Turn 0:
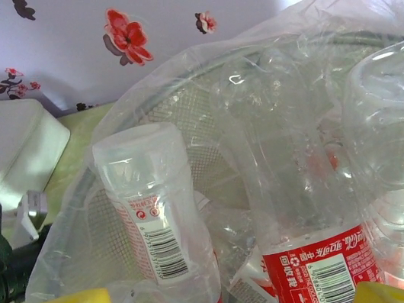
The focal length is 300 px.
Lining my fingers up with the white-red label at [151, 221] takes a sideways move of 45 mm left.
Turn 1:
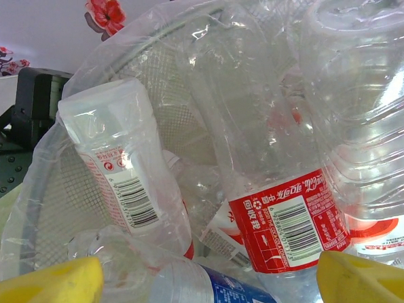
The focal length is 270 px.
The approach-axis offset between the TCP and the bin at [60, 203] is 72 mm.
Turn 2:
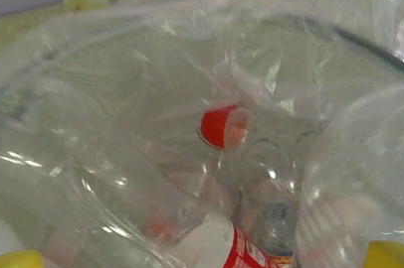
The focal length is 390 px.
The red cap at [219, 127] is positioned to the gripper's right.
